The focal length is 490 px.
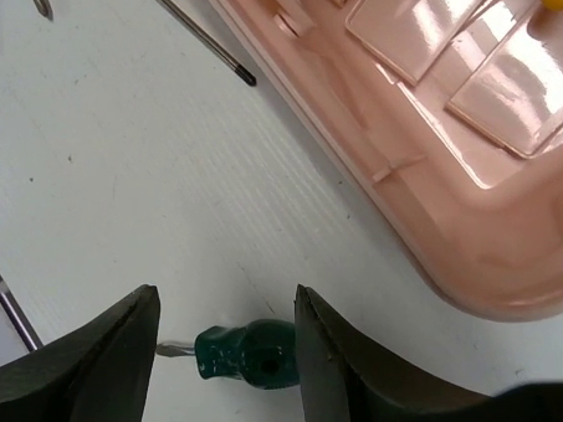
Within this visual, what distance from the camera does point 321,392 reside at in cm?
9.8

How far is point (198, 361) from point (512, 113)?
0.183m

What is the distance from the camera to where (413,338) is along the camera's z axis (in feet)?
0.763

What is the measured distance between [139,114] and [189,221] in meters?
0.066

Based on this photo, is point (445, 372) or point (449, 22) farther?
point (445, 372)

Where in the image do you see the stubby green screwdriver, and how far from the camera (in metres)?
[249,355], 0.227 metres

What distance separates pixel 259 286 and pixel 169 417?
10.5 cm

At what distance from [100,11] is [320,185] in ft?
0.517

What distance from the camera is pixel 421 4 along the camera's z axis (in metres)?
0.210

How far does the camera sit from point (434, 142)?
0.214m

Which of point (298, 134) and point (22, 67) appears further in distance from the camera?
point (22, 67)

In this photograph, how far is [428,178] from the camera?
201 millimetres

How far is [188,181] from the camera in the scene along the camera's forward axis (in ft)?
0.863

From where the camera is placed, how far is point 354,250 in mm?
238

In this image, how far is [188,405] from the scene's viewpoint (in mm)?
277

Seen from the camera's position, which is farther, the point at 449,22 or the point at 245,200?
the point at 245,200

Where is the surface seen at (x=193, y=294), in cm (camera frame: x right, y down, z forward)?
(-5.0, 4.7, 26.9)

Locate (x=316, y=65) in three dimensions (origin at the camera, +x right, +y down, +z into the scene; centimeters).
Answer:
(1.0, -4.2, 14.6)
